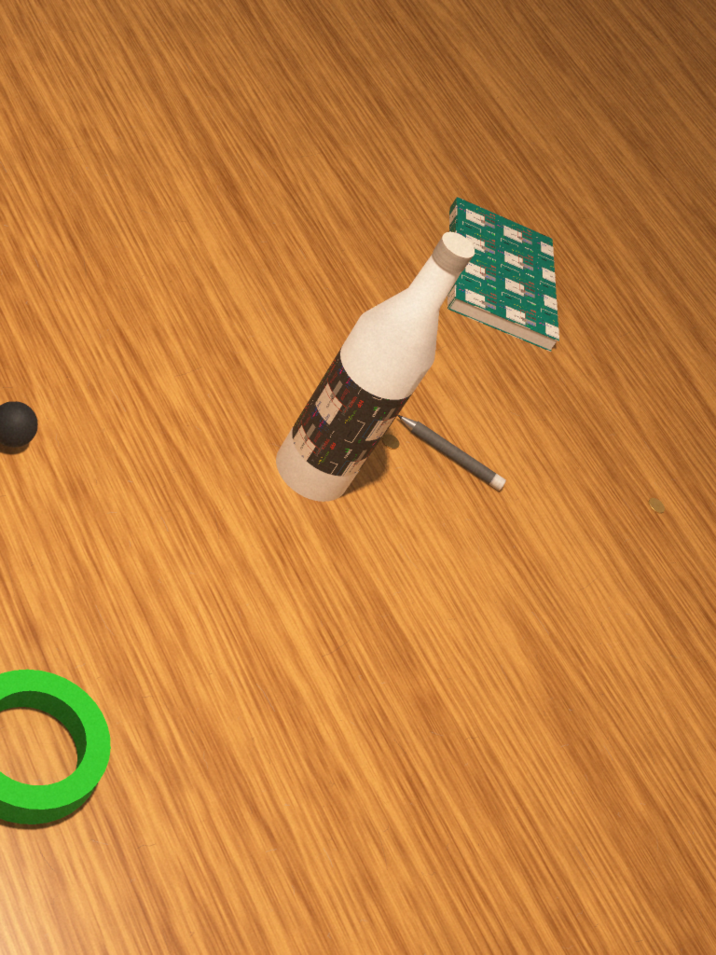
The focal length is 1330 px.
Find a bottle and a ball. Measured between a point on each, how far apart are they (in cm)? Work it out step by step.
Bottle: at (370, 380), depth ≈ 115.4 cm
Ball: at (17, 424), depth ≈ 112.0 cm
Difference across the image ≈ 30.1 cm
Depth difference = 115.4 - 112.0 = 3.4 cm
Total distance = √(difference across the image² + depth difference²) = √(30.1² + 3.4²) = 30.3 cm
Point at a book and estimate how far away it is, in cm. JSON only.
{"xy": [505, 276], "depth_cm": 162.0}
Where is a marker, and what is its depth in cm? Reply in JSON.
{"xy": [454, 452], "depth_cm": 138.2}
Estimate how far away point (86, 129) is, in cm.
147.4
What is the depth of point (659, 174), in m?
2.02
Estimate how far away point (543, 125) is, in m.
1.96
